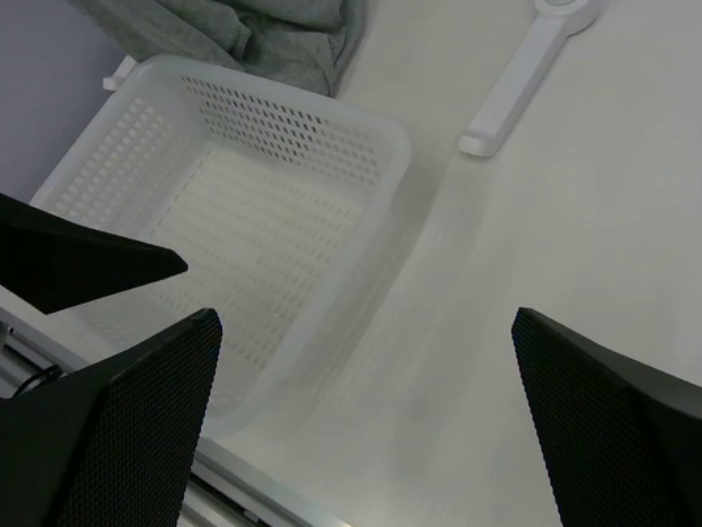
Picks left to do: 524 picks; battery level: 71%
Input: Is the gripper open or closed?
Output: It is open.
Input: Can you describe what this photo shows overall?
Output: A white plastic basket sits empty on a pale tabletop, with a crumpled grey-green cloth behind it. A long white object with a rounded end lies near the top of the view. Black gripper parts reach in from the left and the bottom corners.
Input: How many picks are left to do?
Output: There are 524 picks left to do.
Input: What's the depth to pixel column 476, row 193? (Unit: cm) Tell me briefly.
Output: 45.1 centimeters or so.
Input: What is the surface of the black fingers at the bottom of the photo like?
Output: They have a fine, grid-like texture.
